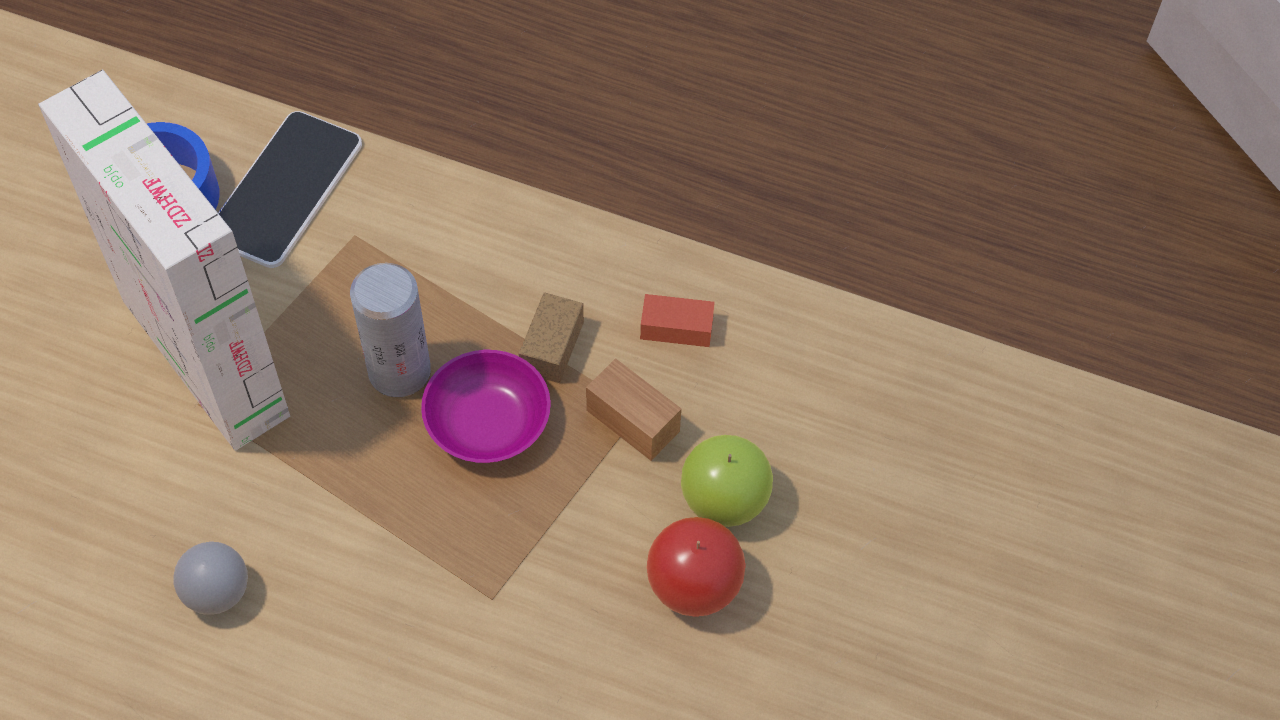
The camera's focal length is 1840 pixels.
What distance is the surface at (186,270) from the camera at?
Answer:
About 1.30 metres.
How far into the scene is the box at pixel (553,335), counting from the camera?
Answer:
About 1.55 metres.
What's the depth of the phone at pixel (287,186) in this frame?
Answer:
About 1.65 metres.
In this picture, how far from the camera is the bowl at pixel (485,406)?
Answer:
About 1.54 metres.
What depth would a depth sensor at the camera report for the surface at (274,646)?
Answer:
About 1.44 metres.
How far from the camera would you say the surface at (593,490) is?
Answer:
About 1.51 metres.
